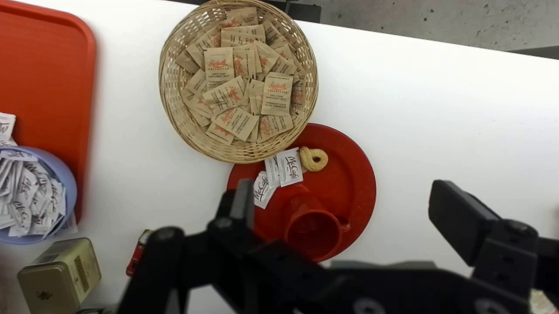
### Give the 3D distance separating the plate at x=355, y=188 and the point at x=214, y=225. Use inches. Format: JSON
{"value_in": 17.7}

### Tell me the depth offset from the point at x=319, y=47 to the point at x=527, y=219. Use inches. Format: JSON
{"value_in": 3.9}

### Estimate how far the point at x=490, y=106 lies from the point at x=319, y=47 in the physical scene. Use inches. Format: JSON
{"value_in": 12.1}

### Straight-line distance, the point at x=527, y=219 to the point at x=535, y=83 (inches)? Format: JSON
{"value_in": 9.8}

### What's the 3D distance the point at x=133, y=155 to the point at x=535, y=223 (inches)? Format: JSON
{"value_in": 28.5}

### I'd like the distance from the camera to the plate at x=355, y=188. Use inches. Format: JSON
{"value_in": 21.1}

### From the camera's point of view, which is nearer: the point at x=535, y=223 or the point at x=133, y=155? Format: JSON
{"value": "point at x=133, y=155"}

